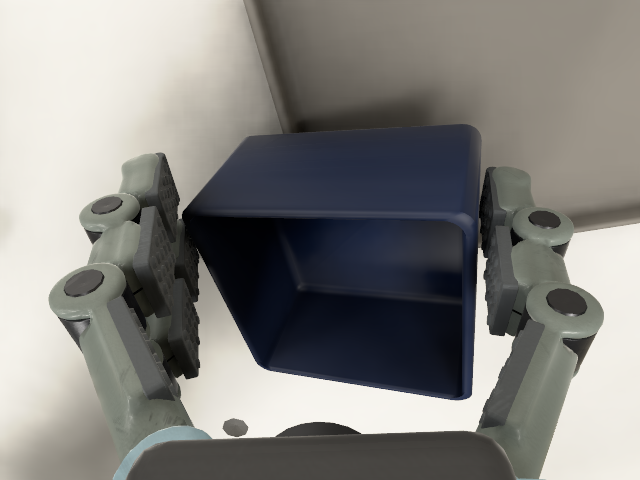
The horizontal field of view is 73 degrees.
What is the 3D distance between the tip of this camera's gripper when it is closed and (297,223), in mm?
47

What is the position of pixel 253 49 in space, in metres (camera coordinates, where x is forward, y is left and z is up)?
(0.161, 0.025, 0.072)

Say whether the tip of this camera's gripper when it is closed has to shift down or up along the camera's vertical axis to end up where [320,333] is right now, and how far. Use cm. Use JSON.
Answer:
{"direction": "down", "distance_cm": 5.5}

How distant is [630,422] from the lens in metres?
0.330

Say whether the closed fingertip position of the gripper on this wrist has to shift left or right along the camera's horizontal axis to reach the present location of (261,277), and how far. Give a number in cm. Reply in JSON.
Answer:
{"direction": "left", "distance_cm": 2.9}

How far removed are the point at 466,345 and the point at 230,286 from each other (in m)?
0.086

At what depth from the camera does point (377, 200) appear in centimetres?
11.6

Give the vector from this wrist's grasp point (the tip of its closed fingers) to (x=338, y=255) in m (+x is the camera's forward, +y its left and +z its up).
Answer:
(0.051, -0.005, -0.019)

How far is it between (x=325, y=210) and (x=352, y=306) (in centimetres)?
9.5

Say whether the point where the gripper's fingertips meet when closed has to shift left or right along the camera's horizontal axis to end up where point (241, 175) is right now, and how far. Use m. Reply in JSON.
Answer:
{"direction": "left", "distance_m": 0.030}

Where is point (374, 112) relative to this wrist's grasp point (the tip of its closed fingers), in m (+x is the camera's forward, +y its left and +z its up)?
(0.028, -0.019, 0.040)

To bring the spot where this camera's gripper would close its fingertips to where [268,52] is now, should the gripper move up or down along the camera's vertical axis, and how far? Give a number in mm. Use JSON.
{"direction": "up", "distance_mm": 53}

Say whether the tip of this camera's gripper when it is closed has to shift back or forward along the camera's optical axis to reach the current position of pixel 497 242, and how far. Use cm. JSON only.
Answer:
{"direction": "back", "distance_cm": 3.5}

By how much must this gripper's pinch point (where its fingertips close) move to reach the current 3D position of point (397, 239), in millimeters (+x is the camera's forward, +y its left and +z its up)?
(34, -29, -12)

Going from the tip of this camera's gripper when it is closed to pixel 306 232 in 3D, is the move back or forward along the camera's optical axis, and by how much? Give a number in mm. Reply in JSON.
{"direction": "forward", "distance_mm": 47}

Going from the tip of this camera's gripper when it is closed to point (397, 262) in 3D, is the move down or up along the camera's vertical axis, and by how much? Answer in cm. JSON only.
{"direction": "down", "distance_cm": 2.2}

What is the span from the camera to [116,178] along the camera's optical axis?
198 millimetres

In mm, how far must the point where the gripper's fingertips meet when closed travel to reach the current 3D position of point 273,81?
50

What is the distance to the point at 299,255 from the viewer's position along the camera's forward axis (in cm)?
20.4

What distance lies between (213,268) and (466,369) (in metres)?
0.094
